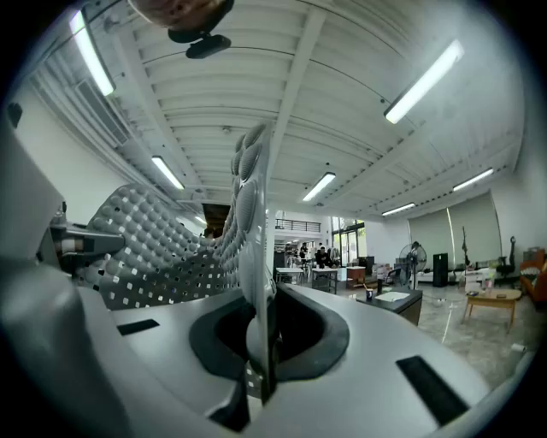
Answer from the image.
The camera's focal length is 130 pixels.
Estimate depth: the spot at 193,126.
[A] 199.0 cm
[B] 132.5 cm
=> B
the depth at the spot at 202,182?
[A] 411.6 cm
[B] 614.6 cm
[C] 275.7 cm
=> C
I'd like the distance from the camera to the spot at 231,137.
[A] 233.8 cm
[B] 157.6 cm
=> B
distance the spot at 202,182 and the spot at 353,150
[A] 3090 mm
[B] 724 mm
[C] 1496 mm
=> A
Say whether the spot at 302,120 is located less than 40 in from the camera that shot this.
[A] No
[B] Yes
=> A
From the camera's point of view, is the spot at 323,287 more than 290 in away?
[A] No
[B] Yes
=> A
